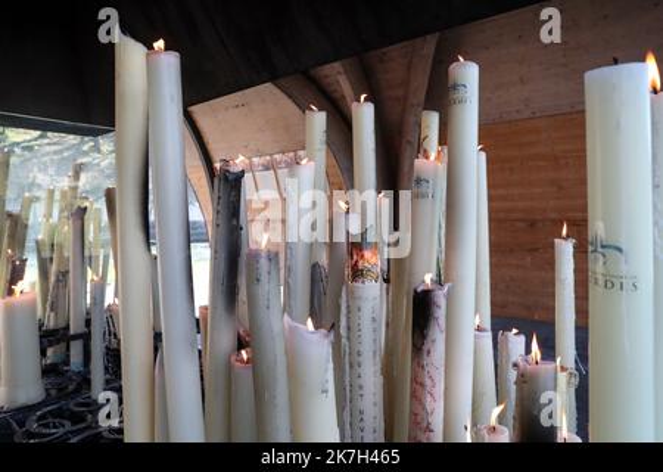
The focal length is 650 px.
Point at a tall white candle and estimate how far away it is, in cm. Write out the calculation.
Pixel: (133, 239)
Endpoints: (124, 36), (139, 440)
Span in the image = √((139 − 124)² + (440 − 36)²) = 404 px
Actual span ≈ 85.0 cm
Distance from the camera = focal length × actual span / span in the image = 650 × 85.0 / 404 = 136.8 cm
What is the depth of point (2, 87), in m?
1.93
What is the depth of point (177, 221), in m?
1.35
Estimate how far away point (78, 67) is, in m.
2.01
